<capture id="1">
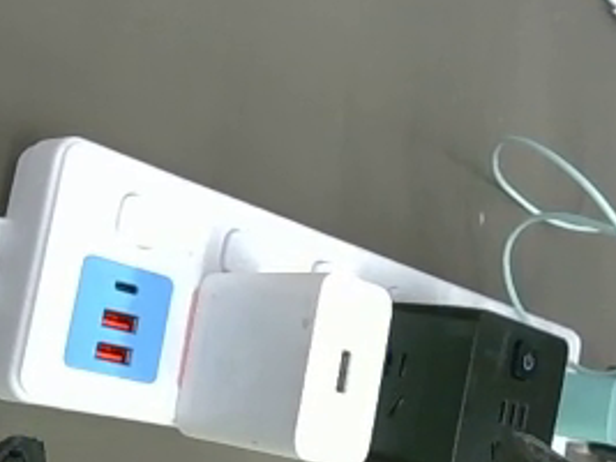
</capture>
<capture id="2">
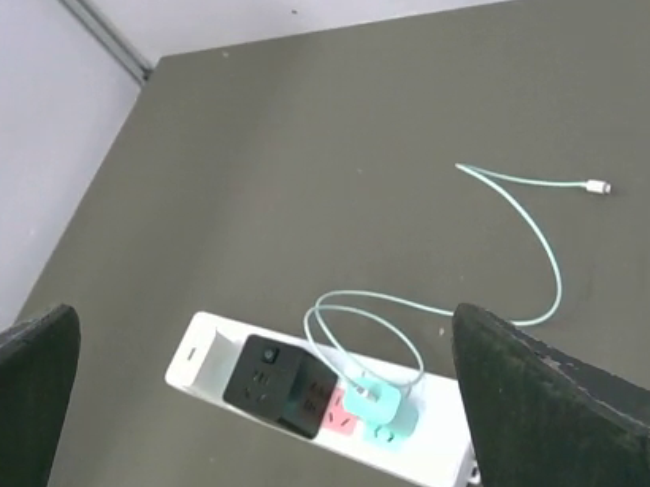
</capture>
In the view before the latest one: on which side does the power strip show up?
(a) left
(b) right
a
